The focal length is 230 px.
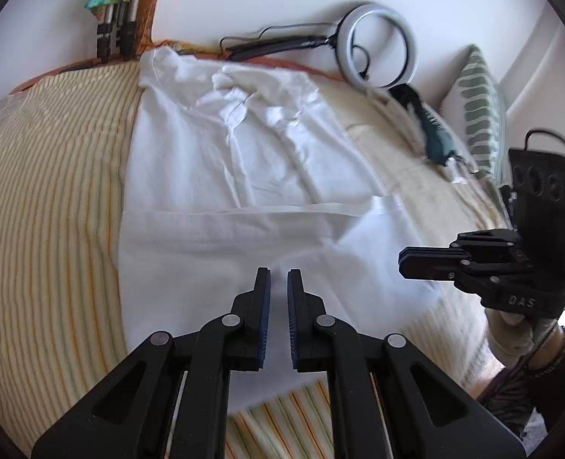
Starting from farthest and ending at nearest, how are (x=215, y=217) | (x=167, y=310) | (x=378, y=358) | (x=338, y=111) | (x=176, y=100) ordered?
(x=338, y=111) → (x=176, y=100) → (x=215, y=217) → (x=167, y=310) → (x=378, y=358)

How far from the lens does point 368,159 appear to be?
263 millimetres

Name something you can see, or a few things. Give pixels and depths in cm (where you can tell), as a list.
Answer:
- white shirt (217, 175): 16.1 cm
- striped bedsheet (45, 205)
- dark garment (427, 123): 31.4 cm
- ring light (378, 44)
- green-patterned pillow (480, 104)

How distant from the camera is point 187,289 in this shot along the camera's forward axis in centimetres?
11.4

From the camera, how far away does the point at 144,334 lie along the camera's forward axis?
0.093 metres

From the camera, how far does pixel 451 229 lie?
265 millimetres

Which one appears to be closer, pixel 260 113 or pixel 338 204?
pixel 338 204

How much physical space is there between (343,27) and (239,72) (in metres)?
0.301

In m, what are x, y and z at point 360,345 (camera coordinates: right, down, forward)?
(0.026, 0.039, 0.067)

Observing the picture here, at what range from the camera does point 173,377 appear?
0.060m

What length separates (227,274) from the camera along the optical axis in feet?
0.412

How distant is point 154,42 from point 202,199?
14.46 inches

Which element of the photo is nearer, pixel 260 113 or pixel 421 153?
pixel 260 113

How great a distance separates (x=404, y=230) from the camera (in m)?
0.204

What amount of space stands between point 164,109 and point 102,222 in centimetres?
12.4

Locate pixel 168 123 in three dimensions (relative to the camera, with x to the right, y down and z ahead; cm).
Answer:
(-10.2, -9.3, 17.0)

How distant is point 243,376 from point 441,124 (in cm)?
56.8

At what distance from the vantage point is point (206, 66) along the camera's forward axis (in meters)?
0.248
